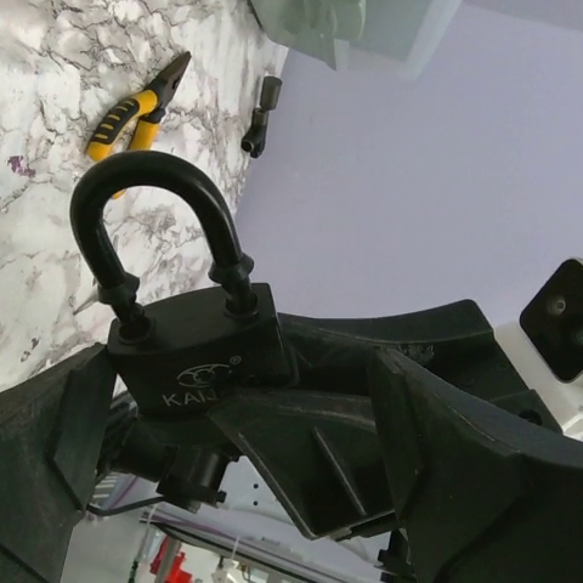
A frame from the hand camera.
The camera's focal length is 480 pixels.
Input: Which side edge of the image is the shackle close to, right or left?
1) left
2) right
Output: 1
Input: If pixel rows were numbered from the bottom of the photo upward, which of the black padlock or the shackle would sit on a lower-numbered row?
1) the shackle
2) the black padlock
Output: 2
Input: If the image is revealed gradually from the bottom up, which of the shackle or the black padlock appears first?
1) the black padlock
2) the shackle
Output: 1
